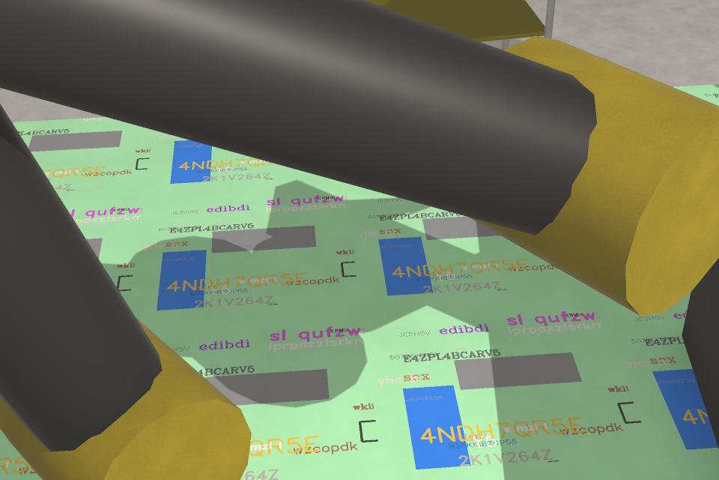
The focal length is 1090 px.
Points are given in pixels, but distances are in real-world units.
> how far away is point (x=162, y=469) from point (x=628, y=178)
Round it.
The distance is about 23 centimetres.
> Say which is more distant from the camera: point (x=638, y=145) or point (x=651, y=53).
Point (x=651, y=53) is deeper.
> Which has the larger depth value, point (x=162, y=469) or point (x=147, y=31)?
Point (x=162, y=469) is deeper.
